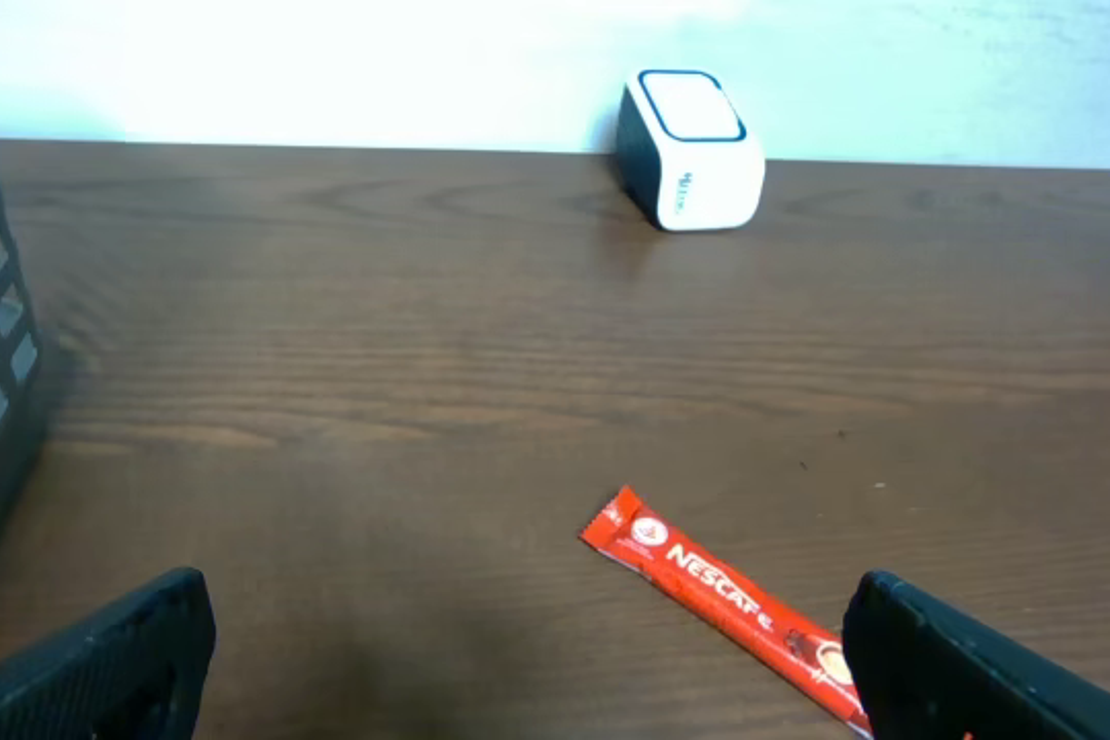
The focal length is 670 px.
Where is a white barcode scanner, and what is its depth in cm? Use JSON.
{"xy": [691, 161], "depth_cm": 48.1}
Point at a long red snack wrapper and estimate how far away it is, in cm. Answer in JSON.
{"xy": [632, 535], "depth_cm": 28.2}
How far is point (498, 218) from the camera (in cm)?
50.4
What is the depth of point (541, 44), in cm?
55.3
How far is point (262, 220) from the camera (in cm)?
46.6
